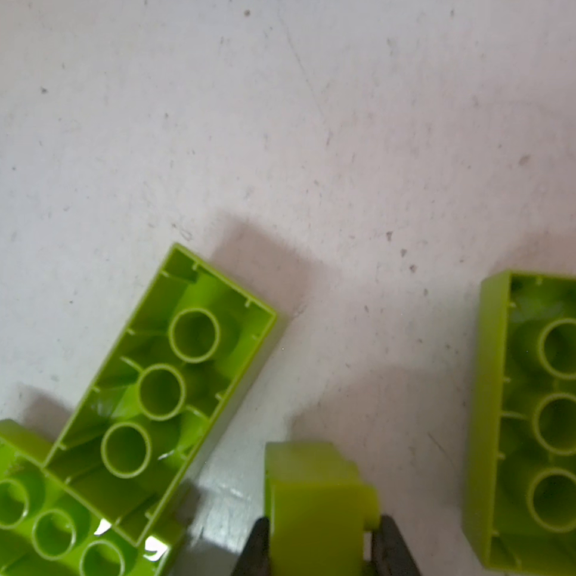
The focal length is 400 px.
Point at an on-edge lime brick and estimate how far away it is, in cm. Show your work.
Location: (181, 366)
Edge pixels: (103, 363), (217, 431)
Apparent size = sqrt((217 - 103)**2 + (431 - 363)**2) = 133 px
Actual size ~ 3.3 cm
Depth = focal length * actual size / apparent size = 400 * 3.3 / 133 = 9.9 cm
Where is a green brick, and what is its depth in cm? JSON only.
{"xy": [11, 517], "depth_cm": 11.4}
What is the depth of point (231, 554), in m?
0.118
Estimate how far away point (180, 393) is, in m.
0.106
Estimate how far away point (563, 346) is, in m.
0.096
